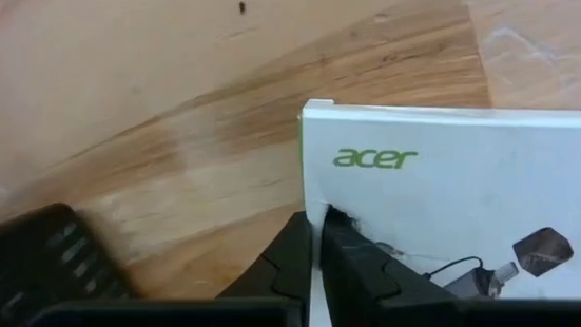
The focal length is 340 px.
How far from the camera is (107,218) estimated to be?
14.1cm

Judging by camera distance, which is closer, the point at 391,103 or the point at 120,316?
the point at 120,316

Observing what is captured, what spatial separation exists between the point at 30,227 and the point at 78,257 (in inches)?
0.82

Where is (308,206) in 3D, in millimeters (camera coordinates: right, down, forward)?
(6, 14, 109)

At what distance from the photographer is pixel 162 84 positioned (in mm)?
117

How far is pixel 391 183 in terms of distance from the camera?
10.6cm

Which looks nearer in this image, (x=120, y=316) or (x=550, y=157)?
(x=120, y=316)

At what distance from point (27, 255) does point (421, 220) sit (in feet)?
0.424

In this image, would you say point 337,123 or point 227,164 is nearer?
point 337,123

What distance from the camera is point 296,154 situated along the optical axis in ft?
0.399

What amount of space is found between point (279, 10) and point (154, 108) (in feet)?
0.181

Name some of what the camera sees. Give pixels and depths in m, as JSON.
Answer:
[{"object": "table", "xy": [156, 102], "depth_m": 0.120}, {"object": "packet", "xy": [471, 188], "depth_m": 0.105}]

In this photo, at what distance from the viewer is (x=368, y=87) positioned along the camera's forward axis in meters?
0.111

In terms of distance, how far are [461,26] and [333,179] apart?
5.9 centimetres

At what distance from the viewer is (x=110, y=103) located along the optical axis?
122mm

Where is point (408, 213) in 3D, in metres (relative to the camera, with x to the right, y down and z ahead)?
(0.038, 0.016, 0.109)

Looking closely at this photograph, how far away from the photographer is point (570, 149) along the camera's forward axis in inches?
3.89

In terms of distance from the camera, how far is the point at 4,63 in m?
0.121
